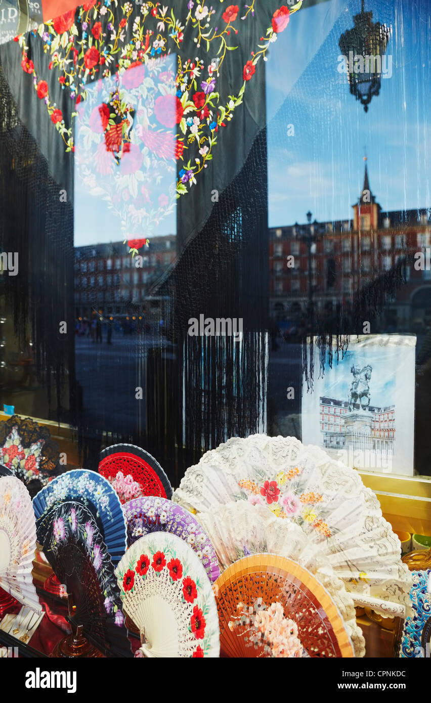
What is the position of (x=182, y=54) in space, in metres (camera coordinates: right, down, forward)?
(-0.12, -1.05, 1.77)

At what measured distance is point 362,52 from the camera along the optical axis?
56.9 inches

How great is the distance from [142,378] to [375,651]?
1174 millimetres

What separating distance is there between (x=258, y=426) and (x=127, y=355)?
619 mm

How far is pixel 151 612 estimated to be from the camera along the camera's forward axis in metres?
1.75

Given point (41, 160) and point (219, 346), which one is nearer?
point (219, 346)

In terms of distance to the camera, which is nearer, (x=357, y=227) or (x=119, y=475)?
(x=357, y=227)

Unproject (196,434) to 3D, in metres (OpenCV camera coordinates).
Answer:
(-0.07, 0.30, 1.80)

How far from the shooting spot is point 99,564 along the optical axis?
6.42ft

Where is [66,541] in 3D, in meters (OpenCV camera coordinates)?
(-0.63, 0.80, 2.10)

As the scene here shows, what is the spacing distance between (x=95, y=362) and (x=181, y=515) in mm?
724

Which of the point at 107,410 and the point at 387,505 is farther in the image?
the point at 107,410

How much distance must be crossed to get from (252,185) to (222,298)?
1.27ft

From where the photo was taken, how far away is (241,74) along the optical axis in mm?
1660

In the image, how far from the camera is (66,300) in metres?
2.13

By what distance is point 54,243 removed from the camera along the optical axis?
85.6 inches

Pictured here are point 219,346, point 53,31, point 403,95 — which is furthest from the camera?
point 53,31

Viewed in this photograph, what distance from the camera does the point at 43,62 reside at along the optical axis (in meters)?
2.17

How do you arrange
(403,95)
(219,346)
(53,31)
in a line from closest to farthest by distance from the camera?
(403,95), (219,346), (53,31)

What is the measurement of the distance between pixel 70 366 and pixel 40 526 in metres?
0.72

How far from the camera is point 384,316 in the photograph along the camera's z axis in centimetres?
144

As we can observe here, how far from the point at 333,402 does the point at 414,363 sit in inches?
10.5

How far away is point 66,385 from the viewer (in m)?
2.17
